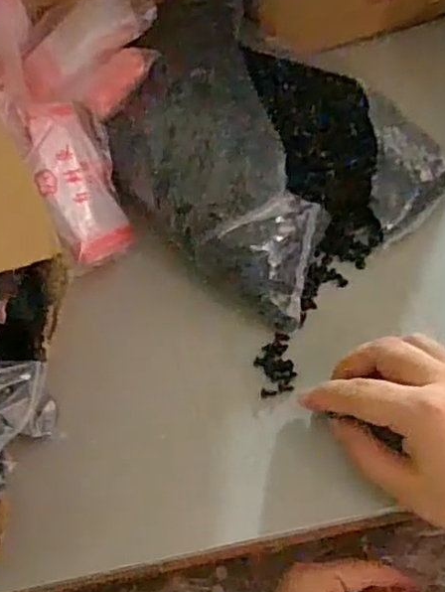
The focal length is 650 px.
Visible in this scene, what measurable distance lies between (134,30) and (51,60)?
0.191ft

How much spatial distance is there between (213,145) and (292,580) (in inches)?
10.28

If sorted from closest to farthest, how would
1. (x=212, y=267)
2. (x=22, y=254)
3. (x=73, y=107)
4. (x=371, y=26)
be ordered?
(x=22, y=254)
(x=212, y=267)
(x=73, y=107)
(x=371, y=26)

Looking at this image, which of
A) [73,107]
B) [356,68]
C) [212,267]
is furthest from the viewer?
[356,68]

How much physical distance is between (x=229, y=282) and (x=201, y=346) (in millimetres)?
44

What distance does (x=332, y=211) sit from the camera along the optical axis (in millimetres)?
430

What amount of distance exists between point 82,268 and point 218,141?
11.2 cm

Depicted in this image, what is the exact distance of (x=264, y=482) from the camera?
36.6cm

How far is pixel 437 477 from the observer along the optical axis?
0.321 metres

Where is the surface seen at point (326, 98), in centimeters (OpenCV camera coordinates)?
(6.2, -11.6, 41.8)

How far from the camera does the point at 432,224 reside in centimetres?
45.6

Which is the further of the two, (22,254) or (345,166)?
(345,166)

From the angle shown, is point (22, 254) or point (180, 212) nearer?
point (22, 254)

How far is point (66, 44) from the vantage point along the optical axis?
45.6 cm

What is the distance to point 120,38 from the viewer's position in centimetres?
45.5

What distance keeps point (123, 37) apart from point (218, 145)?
0.112 metres

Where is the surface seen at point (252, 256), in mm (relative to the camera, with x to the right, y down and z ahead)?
(18, -22, 395)

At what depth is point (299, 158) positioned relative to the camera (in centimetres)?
42.0

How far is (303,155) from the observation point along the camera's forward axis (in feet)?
1.379

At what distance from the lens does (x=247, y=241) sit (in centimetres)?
39.4

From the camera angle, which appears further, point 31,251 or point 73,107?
point 73,107

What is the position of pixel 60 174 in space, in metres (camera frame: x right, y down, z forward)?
(-0.099, -0.072, 0.407)

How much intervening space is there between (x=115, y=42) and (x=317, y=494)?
0.317m
